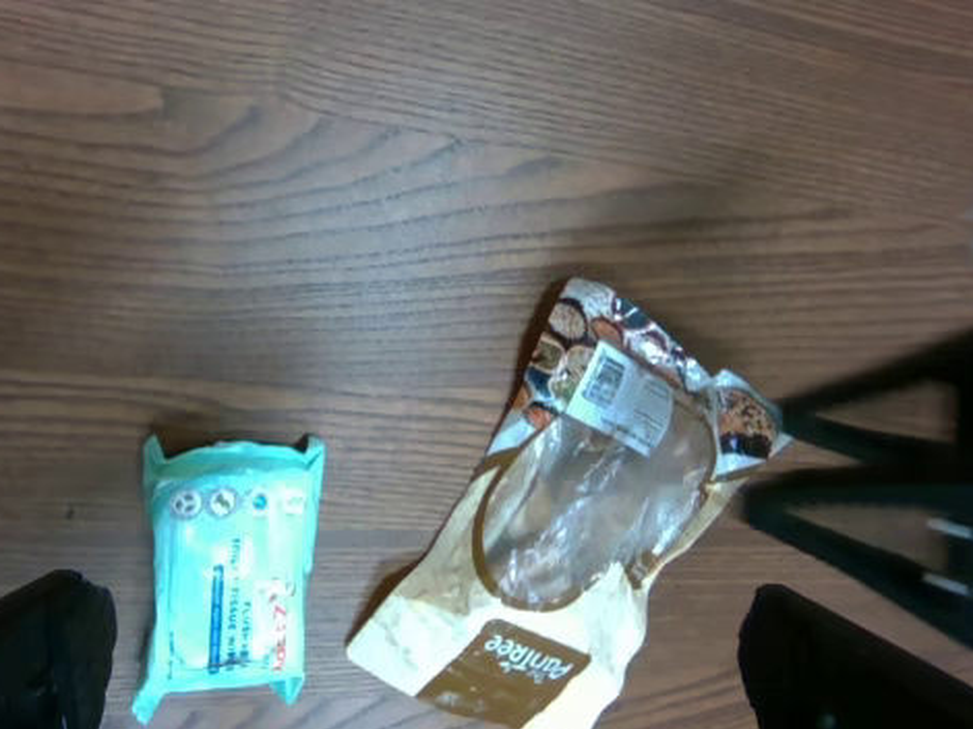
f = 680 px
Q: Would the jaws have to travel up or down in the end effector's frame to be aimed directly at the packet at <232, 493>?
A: down
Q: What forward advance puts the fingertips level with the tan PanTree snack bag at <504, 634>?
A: 0.169 m
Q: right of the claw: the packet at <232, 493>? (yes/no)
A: no
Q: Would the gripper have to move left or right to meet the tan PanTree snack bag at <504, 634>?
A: right
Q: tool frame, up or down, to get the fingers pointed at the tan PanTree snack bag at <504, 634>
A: down
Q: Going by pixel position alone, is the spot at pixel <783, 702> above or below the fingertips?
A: below
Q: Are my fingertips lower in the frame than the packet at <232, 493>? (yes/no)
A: yes
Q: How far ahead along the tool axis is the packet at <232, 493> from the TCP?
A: 0.168 m
